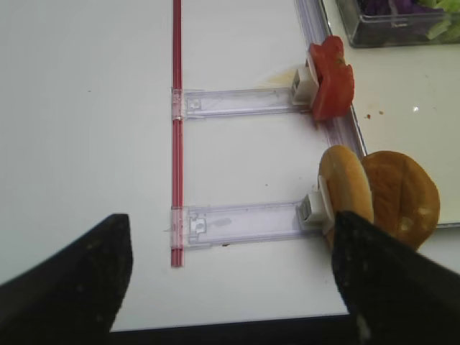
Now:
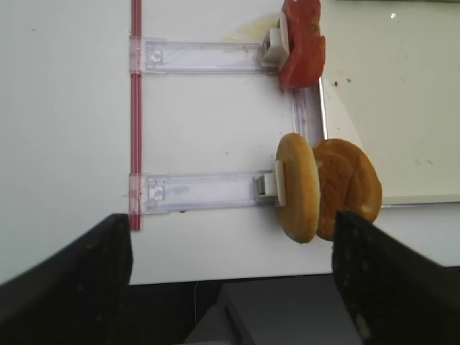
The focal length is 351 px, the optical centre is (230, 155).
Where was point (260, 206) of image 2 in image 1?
[307, 236]
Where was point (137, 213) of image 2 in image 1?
[179, 247]
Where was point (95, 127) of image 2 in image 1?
[140, 166]
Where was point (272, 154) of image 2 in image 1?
[314, 182]
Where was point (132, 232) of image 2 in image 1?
[173, 268]
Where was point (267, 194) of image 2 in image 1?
[313, 213]
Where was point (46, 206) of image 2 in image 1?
hidden
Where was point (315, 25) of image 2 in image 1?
[340, 59]
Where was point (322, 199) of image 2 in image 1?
[374, 215]
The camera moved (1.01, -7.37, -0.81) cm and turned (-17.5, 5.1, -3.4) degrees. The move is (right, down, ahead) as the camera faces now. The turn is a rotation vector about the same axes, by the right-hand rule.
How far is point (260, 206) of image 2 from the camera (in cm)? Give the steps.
Same point in image 1: (307, 236)
Lens distortion: small
With the camera's turn undone = (307, 236) rotated by (17.5, -5.1, 3.4) degrees = (272, 130)
Disparity in y = 130 - 206 = -76 px
Pixels from centre = 130 - 155 = -25 px
Depth = (focal length × move down - pixels from centre × move ahead) / disparity = (351 × (-7.37) - (-25) × (-0.81)) / (-76) = (-2586.87 - 20.25) / (-76) = -2607.12 / (-76) = 34.3 cm
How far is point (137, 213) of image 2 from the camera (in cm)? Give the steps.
Same point in image 1: (179, 247)
Lens distortion: small
With the camera's turn undone = (179, 247) rotated by (17.5, -5.1, 3.4) degrees = (146, 134)
Disparity in y = 134 - 213 = -79 px
Pixels from centre = 134 - 155 = -21 px
Depth = (focal length × move down - pixels from centre × move ahead) / disparity = (351 × (-7.37) - (-21) × (-0.81)) / (-79) = (-2586.87 - 17.01) / (-79) = -2603.88 / (-79) = 33.0 cm
